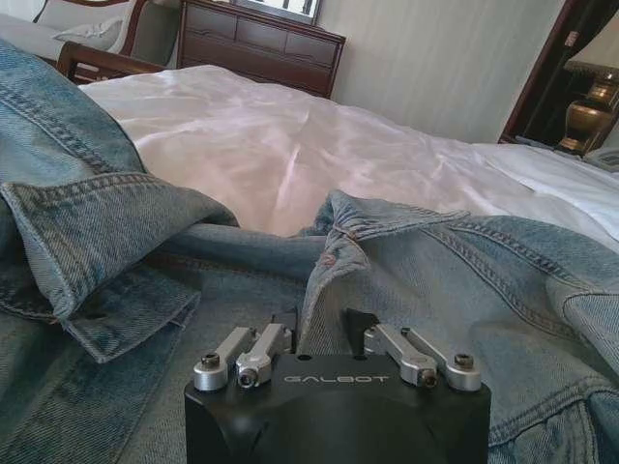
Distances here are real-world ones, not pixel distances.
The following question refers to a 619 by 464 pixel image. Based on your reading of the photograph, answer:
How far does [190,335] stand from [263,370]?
12.5cm

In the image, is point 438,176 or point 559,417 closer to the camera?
point 559,417

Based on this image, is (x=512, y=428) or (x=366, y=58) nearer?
(x=512, y=428)

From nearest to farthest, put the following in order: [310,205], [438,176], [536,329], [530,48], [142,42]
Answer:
[536,329]
[310,205]
[438,176]
[142,42]
[530,48]

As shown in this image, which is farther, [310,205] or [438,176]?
[438,176]

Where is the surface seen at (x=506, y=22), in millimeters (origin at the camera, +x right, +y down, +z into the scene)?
(1601, -1685, 2979)

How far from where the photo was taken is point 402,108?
10.862ft

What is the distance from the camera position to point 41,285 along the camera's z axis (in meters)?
0.19

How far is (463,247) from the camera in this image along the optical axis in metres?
0.28

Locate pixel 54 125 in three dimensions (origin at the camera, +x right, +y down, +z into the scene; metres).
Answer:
(-0.159, -0.069, 0.238)

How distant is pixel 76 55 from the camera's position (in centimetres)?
137.6

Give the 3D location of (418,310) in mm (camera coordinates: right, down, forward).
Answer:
(77, 52, 256)

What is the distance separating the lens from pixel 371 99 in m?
3.29

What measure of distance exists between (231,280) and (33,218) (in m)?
0.13

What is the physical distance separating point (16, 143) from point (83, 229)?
0.09m

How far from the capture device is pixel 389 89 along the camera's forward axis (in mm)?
3245

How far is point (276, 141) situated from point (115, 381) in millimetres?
534

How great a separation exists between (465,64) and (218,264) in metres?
3.49

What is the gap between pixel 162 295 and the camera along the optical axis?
0.811ft

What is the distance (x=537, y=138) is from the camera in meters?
3.21

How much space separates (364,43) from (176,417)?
3.40 meters

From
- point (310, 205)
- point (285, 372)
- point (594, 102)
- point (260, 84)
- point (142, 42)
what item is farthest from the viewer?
point (142, 42)

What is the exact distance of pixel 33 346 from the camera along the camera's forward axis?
18.6cm
